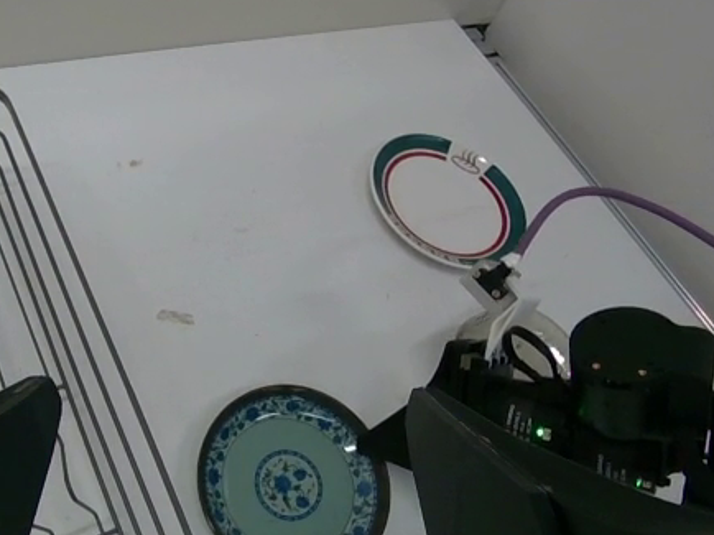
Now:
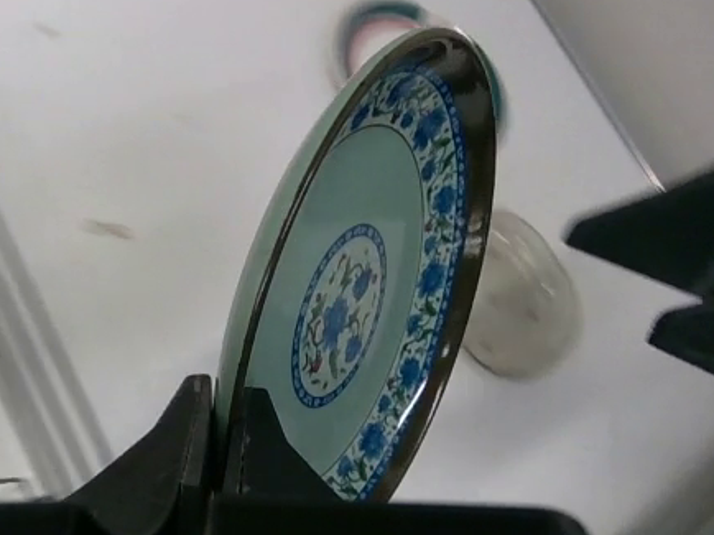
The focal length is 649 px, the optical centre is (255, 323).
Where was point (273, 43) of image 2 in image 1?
[322, 173]
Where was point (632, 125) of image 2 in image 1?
[658, 242]
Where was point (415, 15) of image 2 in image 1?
[447, 150]
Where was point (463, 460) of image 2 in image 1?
hidden
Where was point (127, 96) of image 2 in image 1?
[200, 213]
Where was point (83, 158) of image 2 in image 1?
[162, 260]
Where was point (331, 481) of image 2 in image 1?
moved
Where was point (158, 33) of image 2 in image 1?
[228, 166]
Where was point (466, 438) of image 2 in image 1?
hidden
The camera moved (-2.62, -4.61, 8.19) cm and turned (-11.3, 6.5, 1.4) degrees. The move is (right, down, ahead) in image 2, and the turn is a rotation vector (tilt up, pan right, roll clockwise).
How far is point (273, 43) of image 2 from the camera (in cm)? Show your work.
Same point in image 1: (322, 173)
Lens distortion: small
Without the rotation = (322, 173) rotated by (11.3, -6.5, -1.4) degrees = (244, 30)
Disparity in x = 244 - 273 = -29 px
Pixels from centre = 244 - 255 = -11 px
Depth = (focal length * move right - pixels from centre * move ahead) / disparity = (649 * (-2.62) - (-11) * 8.19) / (-29) = (-1700.38 - (-90.09)) / (-29) = -1610.29 / (-29) = 55.5 cm
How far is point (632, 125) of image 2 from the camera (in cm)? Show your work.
Same point in image 1: (658, 242)
Lens distortion: small
Without the rotation = (658, 242) rotated by (11.3, -6.5, -1.4) degrees = (574, 107)
Disparity in x = 574 - 632 = -58 px
Pixels from centre = 574 - 255 = 319 px
Depth = (focal length * move right - pixels from centre * move ahead) / disparity = (649 * (-2.62) - 319 * 8.19) / (-58) = (-1700.38 - 2612.61) / (-58) = -4312.99 / (-58) = 74.4 cm
